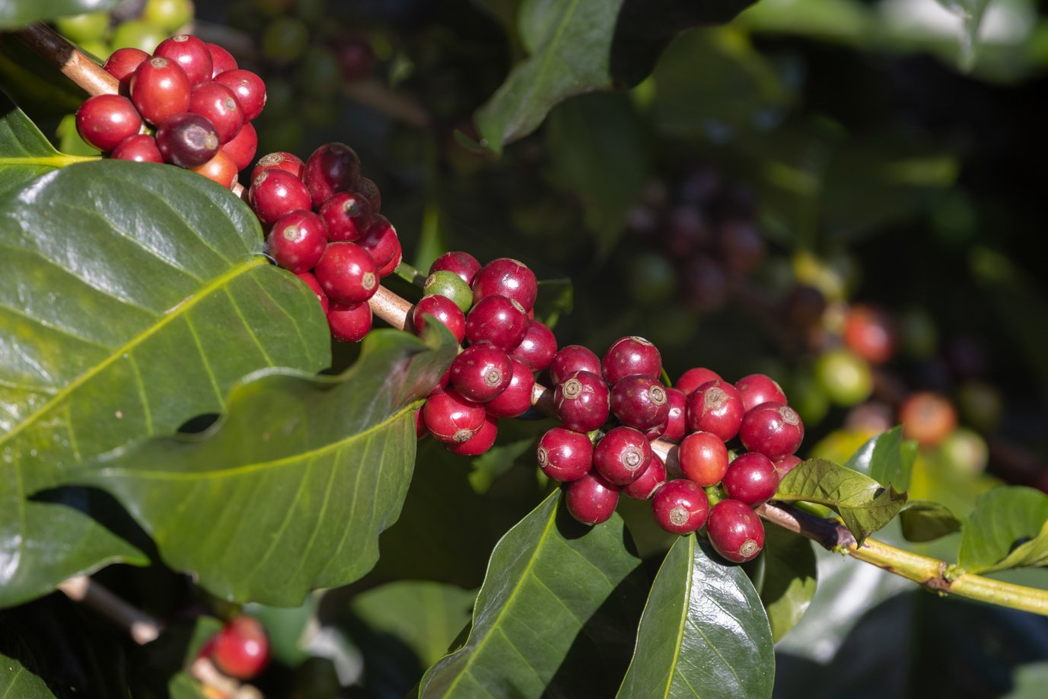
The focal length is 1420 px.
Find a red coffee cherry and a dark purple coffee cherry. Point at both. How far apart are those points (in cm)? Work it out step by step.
Red coffee cherry: at (159, 89), depth ≈ 31.2 cm
Dark purple coffee cherry: at (734, 531), depth ≈ 32.3 cm
Difference across the image ≈ 16.2 cm
Depth difference = 32.3 - 31.2 = 1.1 cm
Straight-line distance = √(difference across the image² + depth difference²) = √(16.2² + 1.1²) = 16.2 cm
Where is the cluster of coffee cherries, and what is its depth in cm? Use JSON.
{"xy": [667, 420], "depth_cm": 34.4}
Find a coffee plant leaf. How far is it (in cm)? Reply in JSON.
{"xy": [284, 475], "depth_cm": 28.7}
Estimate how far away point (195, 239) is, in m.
0.306
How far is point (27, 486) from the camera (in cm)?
27.4
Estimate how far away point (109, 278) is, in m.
0.293
